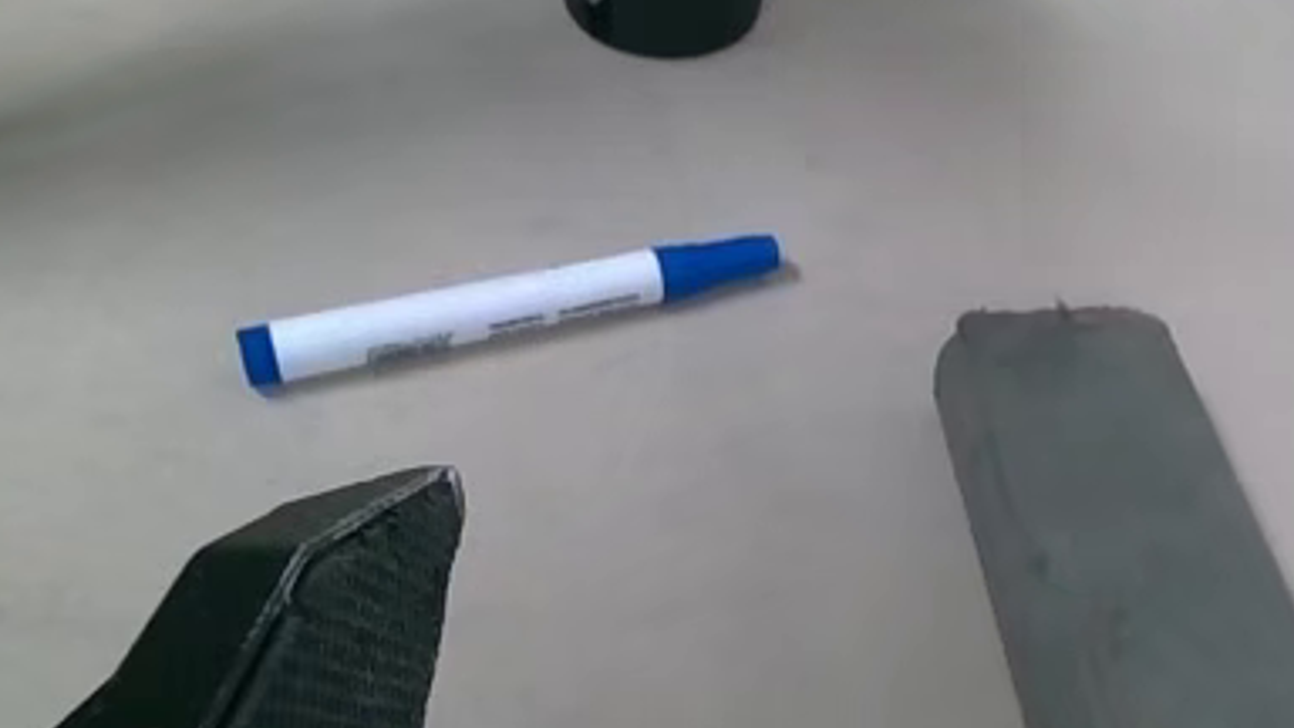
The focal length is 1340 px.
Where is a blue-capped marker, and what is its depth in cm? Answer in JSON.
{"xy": [284, 352], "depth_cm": 29.5}
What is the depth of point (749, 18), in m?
0.406
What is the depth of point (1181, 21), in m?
0.431
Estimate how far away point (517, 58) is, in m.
0.392
